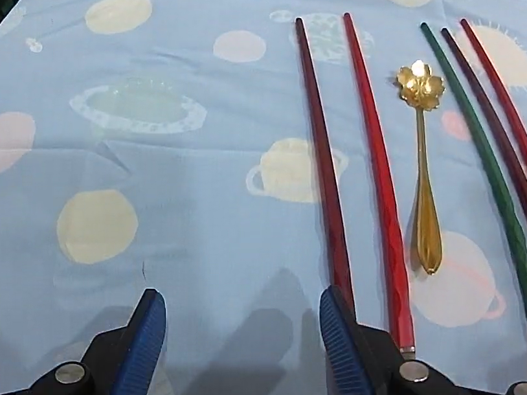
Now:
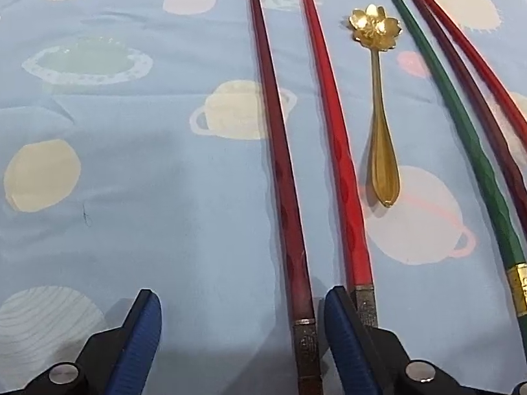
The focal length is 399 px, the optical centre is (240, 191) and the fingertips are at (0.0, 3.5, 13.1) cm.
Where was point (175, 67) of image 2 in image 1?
[229, 120]
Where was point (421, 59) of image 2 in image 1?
[462, 119]
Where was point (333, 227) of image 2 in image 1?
[381, 294]
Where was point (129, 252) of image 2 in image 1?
[189, 310]
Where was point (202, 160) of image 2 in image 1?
[260, 222]
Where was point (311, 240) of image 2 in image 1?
[360, 306]
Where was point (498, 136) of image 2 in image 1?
out of view
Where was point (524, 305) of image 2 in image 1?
out of view
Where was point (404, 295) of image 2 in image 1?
[440, 355]
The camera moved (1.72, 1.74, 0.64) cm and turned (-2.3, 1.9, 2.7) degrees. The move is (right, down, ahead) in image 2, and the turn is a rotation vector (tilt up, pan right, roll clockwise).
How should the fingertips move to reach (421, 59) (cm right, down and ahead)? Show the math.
Same point in image 1: (462, 119)
Lens distortion: too large to triangulate
Estimated depth ≈ 18.4 cm
Right of the camera ≈ 9.4 cm
Down from the camera ≈ -6.9 cm
From the fingertips = (right, down, depth) − fingertips = (9.4, -6.9, 18.4) − (0.0, 3.5, 13.1) = (9.4, -10.4, 5.3) cm
If I closed now, would that point be between the fingertips? no
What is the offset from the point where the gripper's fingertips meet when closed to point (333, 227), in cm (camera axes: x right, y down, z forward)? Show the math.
Same point in image 1: (381, 294)
Lens distortion: too large to triangulate
Estimated depth ≈ 13.8 cm
Right of the camera = (x − centre x) × depth / focal length = (333 − 240) × 13.8 / 399 = 3.2 cm
Down from the camera = (y − centre y) × depth / focal length = (227 − 191) × 13.8 / 399 = 1.2 cm
From the fingertips = (right, down, depth) − fingertips = (3.2, 1.2, 13.8) − (0.0, 3.5, 13.1) = (3.2, -2.3, 0.7) cm
If I closed now, would that point be between the fingertips? no
